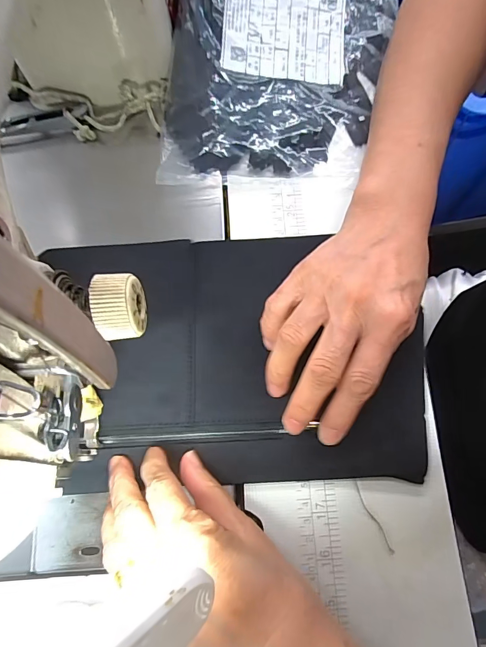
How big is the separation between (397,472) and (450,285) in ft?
1.020

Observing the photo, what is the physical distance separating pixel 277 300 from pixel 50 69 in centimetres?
23.4

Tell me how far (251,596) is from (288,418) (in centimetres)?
9.7

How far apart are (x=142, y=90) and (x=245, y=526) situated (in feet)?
1.025

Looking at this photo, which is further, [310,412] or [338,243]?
[338,243]

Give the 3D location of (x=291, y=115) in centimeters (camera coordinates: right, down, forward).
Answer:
(3.5, -14.4, 29.7)

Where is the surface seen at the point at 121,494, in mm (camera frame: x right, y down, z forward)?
(-62, 89, 183)

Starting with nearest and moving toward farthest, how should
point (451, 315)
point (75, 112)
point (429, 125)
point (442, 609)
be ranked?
point (442, 609)
point (429, 125)
point (75, 112)
point (451, 315)

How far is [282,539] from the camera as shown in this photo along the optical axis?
0.652 feet

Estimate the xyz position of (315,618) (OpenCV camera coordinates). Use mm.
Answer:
(31, 126, 142)

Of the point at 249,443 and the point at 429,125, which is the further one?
the point at 429,125

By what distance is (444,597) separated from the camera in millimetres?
185

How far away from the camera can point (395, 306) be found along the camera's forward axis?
0.192 meters

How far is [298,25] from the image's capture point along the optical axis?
1.043 feet

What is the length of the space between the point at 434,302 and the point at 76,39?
39.3 cm

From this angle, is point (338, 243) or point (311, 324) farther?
point (338, 243)

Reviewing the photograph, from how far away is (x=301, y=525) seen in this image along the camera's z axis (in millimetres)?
201

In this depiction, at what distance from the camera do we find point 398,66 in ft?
0.865

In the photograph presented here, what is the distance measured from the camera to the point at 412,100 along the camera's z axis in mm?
249

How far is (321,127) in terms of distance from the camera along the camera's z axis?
0.298 metres

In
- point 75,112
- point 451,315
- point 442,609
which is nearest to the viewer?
point 442,609

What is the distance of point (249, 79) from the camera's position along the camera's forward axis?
302mm

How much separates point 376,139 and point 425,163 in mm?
34
